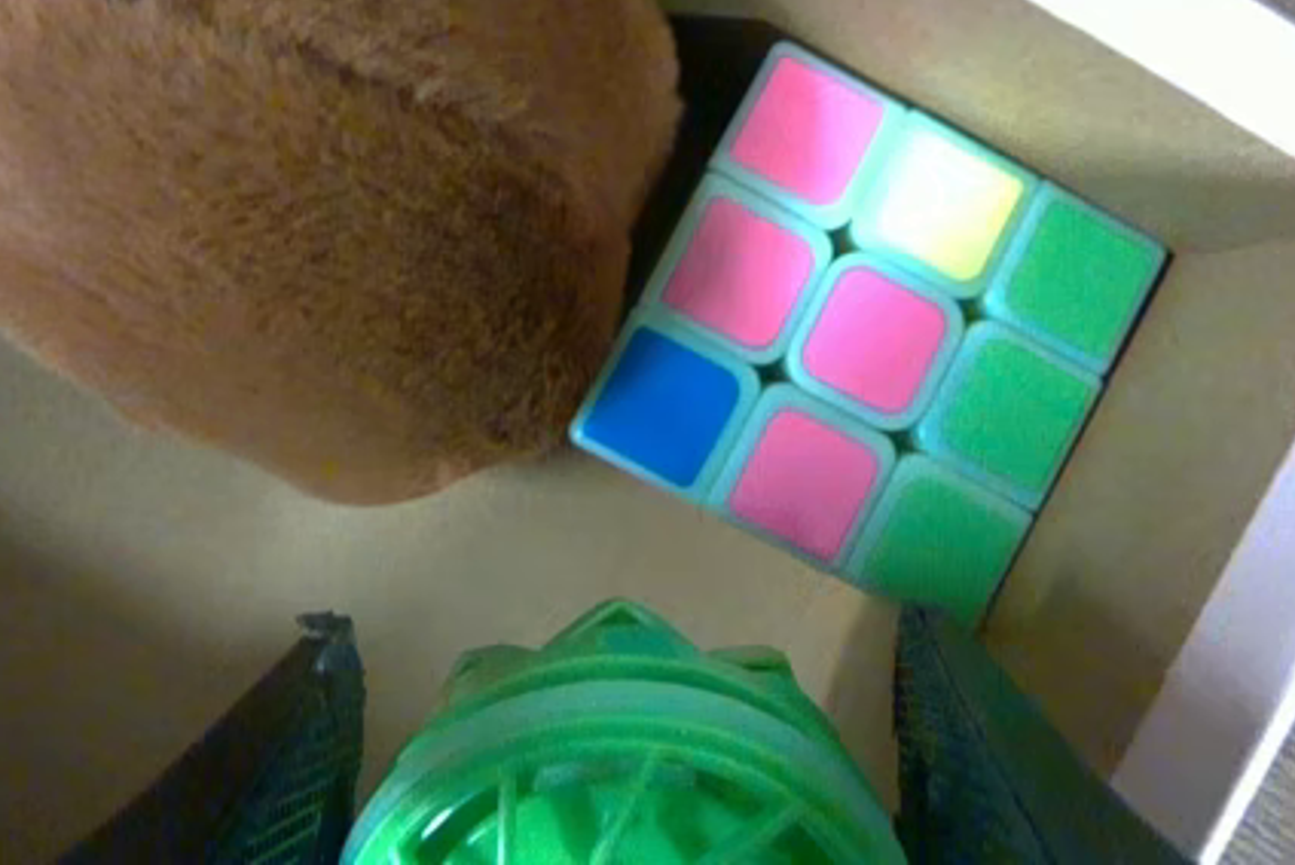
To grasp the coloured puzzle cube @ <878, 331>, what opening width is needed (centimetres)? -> Looks like 5.0 cm.
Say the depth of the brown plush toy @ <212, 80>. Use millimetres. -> That's 77 mm.
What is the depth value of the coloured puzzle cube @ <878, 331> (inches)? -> Roughly 4.3 in.
